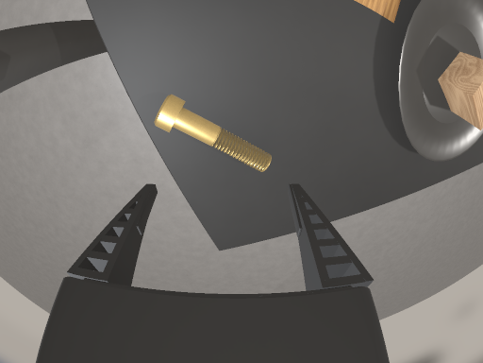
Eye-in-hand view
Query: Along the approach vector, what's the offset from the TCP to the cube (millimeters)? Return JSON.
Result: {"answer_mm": 76}
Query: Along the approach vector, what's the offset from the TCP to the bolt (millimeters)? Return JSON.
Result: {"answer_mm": 84}
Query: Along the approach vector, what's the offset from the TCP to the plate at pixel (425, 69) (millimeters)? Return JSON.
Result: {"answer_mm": 117}
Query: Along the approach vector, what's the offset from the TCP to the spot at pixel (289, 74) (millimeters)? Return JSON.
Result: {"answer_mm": 113}
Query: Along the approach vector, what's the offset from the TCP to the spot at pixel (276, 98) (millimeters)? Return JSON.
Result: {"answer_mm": 112}
